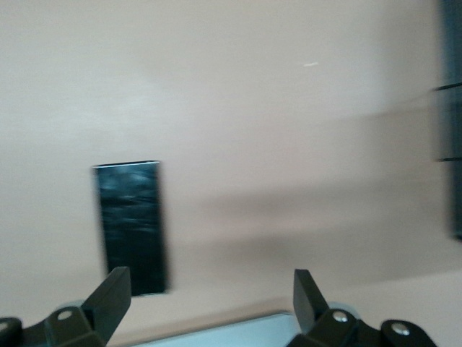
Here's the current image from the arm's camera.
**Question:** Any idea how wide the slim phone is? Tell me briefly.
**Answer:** About 69 mm, judging by the image.

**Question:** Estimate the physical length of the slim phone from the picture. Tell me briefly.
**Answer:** Around 161 mm long.

